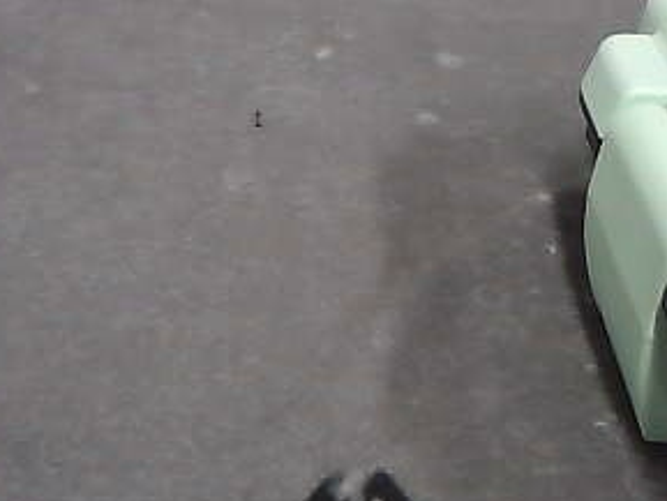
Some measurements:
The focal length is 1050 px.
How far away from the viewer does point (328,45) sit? 21.0 inches
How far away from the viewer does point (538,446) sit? 11.7 inches
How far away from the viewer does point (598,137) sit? 13.1 inches
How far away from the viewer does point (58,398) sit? 11.9 inches
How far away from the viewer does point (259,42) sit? 20.9 inches
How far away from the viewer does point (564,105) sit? 19.3 inches
